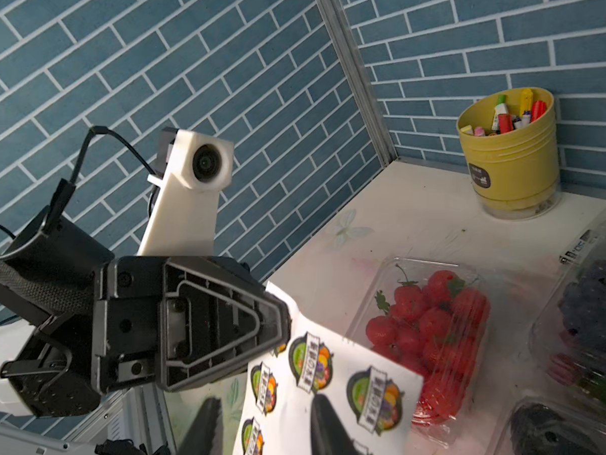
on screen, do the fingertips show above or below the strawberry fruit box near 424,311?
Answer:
The fingertips appear below the strawberry fruit box near 424,311 in the picture.
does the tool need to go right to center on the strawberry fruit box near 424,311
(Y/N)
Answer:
Y
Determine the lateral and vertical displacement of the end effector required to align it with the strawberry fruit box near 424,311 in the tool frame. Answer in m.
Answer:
Go 0.216 metres to the right and 0.215 metres down.
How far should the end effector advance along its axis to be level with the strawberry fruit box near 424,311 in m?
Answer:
It's 0.283 metres.
